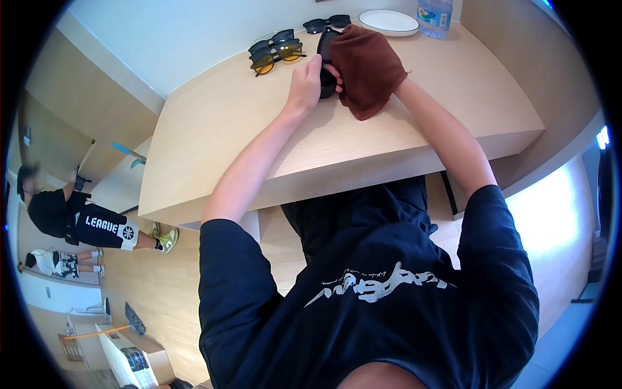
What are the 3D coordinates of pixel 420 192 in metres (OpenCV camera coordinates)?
(0.325, -0.002, 0.518)

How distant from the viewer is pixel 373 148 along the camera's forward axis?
0.30 m

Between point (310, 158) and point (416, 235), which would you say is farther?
point (416, 235)

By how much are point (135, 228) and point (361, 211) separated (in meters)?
1.34

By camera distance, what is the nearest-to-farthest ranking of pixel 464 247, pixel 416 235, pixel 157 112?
pixel 464 247, pixel 416 235, pixel 157 112

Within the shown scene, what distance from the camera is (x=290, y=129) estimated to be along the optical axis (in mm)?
312

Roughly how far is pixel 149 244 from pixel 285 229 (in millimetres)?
1168

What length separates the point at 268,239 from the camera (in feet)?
3.59

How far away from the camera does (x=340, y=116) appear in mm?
337

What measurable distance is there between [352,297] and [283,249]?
898 mm

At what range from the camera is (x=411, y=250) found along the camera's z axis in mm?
342

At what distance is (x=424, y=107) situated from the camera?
0.24 m

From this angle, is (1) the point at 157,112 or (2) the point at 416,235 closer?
(2) the point at 416,235

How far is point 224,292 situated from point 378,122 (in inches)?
13.99

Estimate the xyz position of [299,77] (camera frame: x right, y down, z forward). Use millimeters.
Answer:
(-16, -183, 276)

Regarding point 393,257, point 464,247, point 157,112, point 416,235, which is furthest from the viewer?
point 157,112

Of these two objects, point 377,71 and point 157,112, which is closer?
point 377,71

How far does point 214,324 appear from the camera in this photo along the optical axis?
0.591 feet

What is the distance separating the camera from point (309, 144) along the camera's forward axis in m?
0.33

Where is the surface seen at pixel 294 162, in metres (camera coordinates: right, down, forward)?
(-0.024, -0.051, 0.328)

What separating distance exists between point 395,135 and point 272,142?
0.667 feet

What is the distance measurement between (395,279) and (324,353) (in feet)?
0.47

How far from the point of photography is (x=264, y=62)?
0.42m
